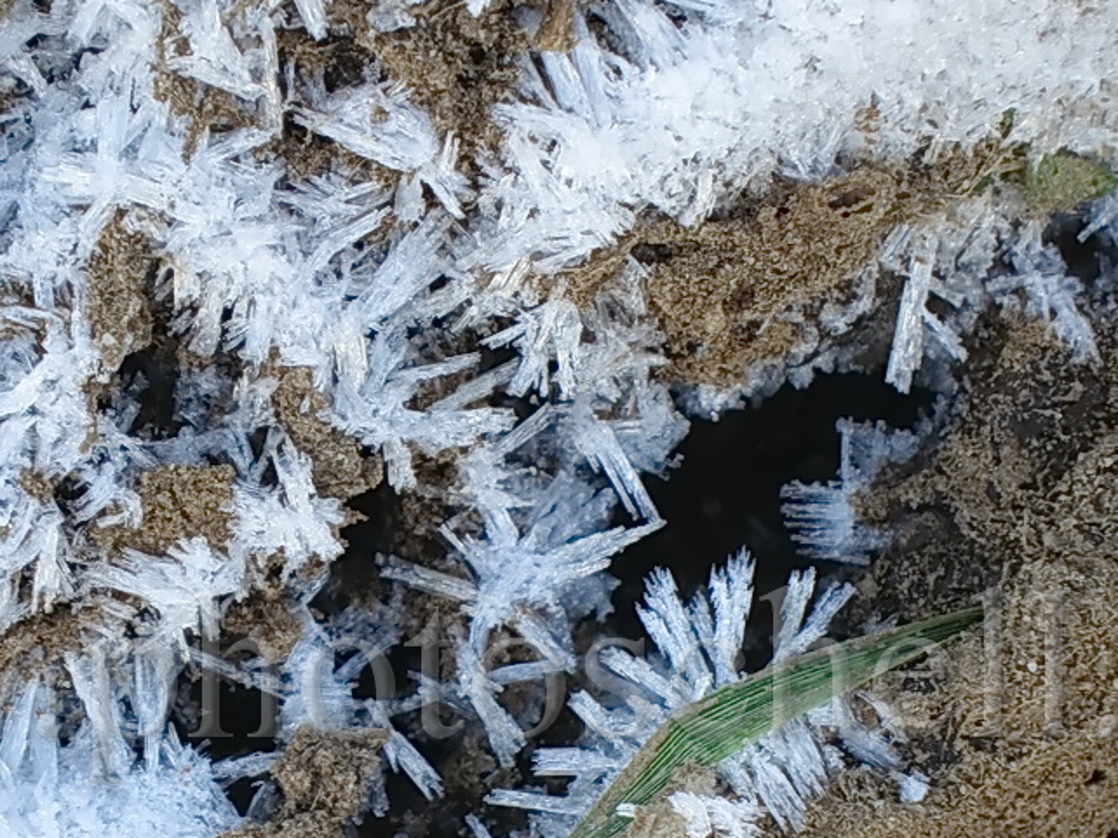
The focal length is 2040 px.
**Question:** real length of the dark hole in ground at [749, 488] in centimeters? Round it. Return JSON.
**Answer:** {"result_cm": 4}

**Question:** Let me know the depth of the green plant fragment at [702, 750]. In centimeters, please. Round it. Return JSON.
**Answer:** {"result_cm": 20}

